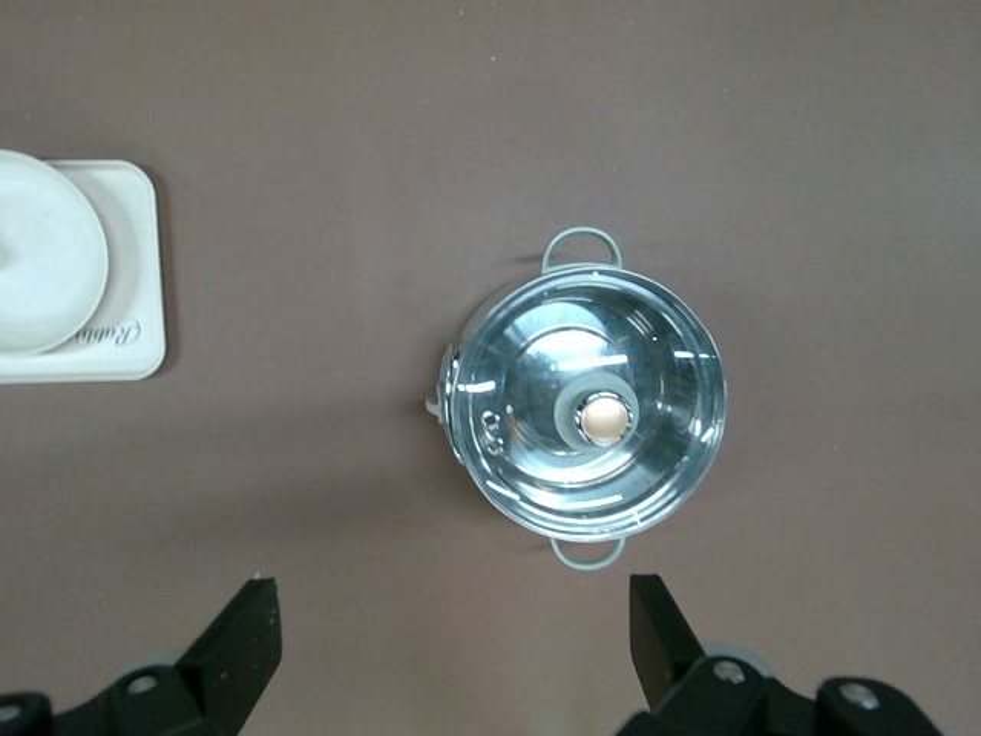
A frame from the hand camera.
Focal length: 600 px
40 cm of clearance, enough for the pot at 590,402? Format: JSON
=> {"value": true}
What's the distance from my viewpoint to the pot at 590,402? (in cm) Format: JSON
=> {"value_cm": 46.9}
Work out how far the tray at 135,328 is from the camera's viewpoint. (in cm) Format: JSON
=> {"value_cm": 60.8}
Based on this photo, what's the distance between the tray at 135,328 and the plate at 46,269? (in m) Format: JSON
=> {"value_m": 0.104}
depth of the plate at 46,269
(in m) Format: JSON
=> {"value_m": 0.597}
